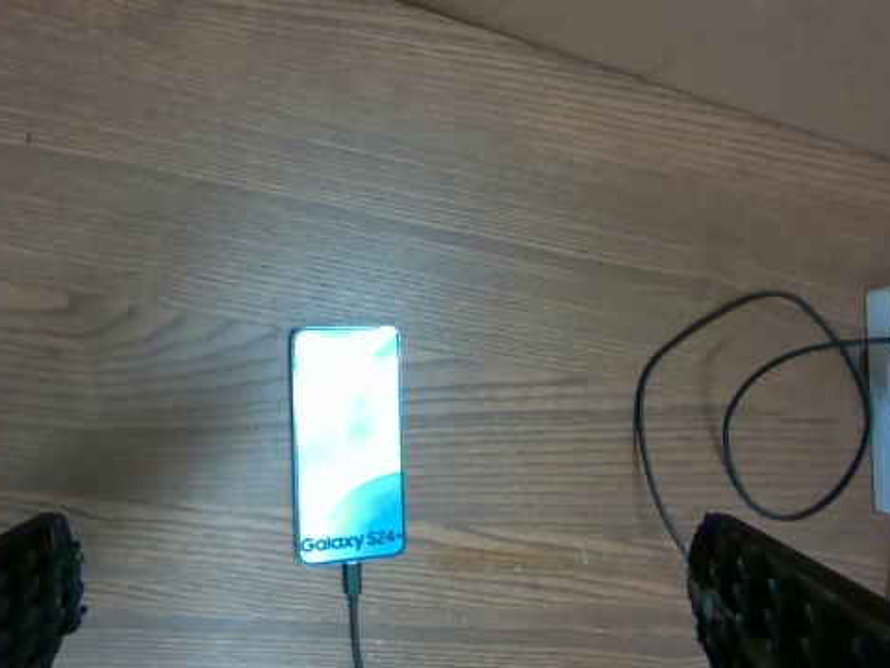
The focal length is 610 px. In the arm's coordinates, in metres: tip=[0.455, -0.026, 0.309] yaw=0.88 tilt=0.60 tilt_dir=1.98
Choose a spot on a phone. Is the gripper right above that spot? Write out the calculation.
Phone: pixel (347, 359)
Going straight down, the gripper lands at: (224, 419)
Gap right in the picture ~ 0.081 m
Gap up in the picture ~ 0.041 m
Picture right, in the arm's axes = (cos(yaw), sin(yaw)) = (cos(0.88), sin(0.88)) = (0.637, 0.771)
Picture up, in the arm's axes = (-sin(yaw), cos(yaw)) = (-0.771, 0.637)
Move = gap right * picture right + gap up * picture up = 0.081 * (0.637, 0.771) + 0.041 * (-0.771, 0.637) = (0.020, 0.089) m
New position = tip + move = (0.455, -0.026) + (0.020, 0.089) = (0.475, 0.063) m
Distance to move = sqrt(0.020**2 + 0.089**2) = 0.091 m
Lined up (within 0.02 m)? 0.091 >= 0.02, so no
